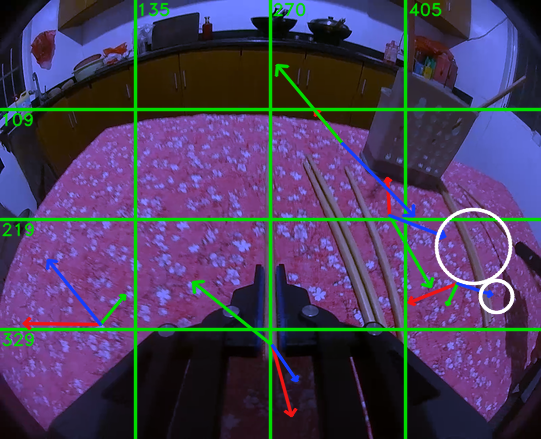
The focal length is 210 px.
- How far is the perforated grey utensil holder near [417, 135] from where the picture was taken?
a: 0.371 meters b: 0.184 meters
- b
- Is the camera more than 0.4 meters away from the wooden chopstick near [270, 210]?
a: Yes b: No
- b
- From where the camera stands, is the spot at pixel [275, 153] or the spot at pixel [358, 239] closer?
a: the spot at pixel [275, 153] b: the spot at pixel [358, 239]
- b
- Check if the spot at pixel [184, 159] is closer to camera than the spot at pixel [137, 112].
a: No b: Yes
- b
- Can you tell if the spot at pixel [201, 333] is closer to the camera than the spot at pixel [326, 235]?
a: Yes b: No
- a
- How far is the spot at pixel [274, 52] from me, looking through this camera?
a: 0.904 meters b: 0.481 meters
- a
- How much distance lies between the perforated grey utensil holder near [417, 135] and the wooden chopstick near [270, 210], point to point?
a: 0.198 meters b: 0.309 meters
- a
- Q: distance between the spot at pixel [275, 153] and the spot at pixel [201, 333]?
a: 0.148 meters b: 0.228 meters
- b
